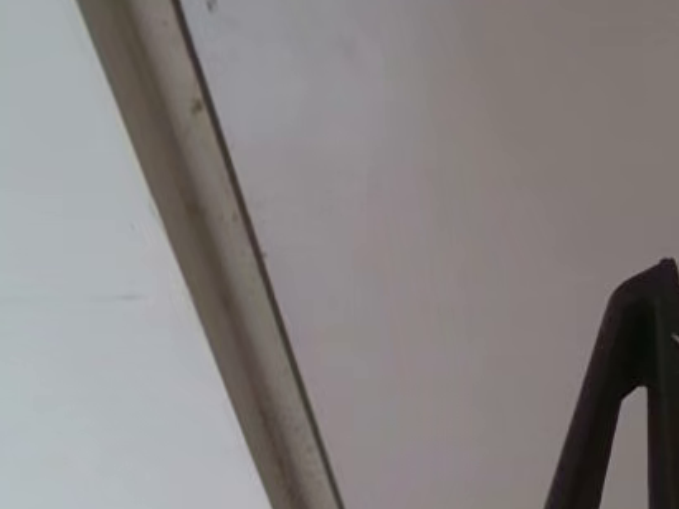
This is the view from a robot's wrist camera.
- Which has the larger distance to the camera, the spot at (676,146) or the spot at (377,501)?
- the spot at (377,501)
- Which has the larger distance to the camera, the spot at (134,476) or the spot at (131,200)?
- the spot at (134,476)
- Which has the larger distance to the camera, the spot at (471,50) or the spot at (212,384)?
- the spot at (212,384)
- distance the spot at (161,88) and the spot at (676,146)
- 272 millimetres
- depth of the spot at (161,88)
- 611 millimetres
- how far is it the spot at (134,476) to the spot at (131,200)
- 229 millimetres
